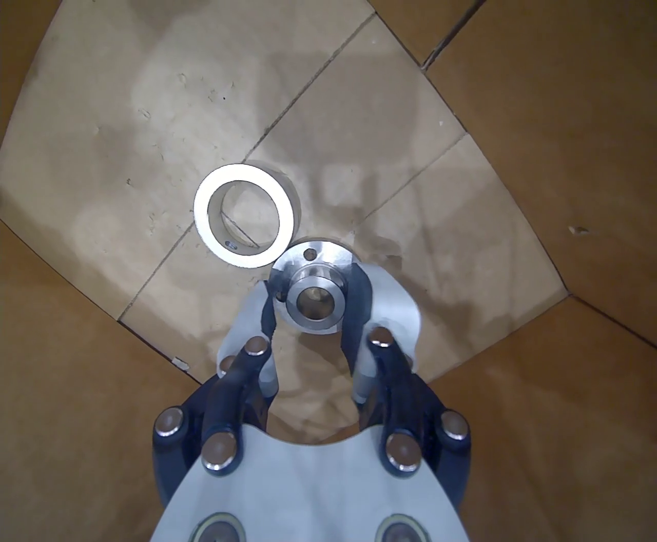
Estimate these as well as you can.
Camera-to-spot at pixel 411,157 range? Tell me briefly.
The spot at pixel 411,157 sits about 4.8 inches away.
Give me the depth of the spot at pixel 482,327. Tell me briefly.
It's 6.1 inches away.
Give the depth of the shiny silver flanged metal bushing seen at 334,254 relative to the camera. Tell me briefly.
Its depth is about 5.2 inches.
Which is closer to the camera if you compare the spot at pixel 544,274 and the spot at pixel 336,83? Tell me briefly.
The spot at pixel 336,83 is in front.
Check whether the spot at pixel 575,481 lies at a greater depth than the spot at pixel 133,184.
no
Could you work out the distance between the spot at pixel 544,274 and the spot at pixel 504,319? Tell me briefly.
About 1.4 inches, straight-line.
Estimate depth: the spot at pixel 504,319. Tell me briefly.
6.0 inches, roughly.
